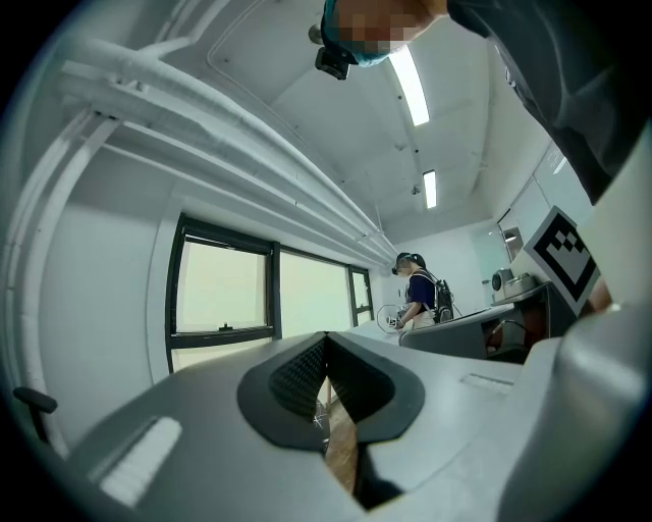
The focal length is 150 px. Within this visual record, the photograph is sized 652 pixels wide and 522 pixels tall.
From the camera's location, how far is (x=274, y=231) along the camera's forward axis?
4.446 ft

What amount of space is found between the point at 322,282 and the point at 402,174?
8.375ft

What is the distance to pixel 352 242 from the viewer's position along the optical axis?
240.1cm

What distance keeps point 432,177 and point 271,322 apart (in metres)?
3.071

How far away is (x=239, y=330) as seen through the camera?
1103mm

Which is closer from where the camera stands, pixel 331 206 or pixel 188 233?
pixel 188 233

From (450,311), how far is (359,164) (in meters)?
2.501

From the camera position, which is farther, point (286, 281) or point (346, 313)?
point (346, 313)

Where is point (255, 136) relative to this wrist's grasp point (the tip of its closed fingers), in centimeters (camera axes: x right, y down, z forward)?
(-37.5, -70.2, 53.4)

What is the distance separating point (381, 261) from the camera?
3844 millimetres

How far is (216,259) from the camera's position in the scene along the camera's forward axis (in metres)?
1.116

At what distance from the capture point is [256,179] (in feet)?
3.342

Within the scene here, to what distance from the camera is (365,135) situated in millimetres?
1829

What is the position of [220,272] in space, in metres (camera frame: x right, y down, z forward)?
(-0.858, 0.113, 1.125)

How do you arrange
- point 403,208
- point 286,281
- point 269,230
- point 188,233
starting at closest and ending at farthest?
point 188,233, point 269,230, point 286,281, point 403,208

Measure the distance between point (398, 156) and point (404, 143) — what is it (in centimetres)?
28.2

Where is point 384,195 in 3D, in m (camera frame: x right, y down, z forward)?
(1.352, -1.451, 3.229)

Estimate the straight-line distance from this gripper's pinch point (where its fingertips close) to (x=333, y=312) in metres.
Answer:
2.309

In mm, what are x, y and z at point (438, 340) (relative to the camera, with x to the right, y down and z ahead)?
(85, 61, 92)

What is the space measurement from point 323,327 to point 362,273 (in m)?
1.744

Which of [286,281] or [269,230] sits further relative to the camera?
[286,281]

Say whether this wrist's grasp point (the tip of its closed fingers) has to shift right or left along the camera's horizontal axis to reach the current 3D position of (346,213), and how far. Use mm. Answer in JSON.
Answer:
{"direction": "right", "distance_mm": 220}

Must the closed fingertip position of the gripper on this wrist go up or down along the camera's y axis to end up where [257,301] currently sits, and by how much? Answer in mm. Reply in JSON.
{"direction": "down", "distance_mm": 344}

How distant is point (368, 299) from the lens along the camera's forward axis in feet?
11.395

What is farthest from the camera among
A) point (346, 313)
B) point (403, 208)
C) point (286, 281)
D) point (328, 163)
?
point (403, 208)

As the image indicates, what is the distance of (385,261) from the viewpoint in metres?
3.970

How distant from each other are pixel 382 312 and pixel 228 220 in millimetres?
3623
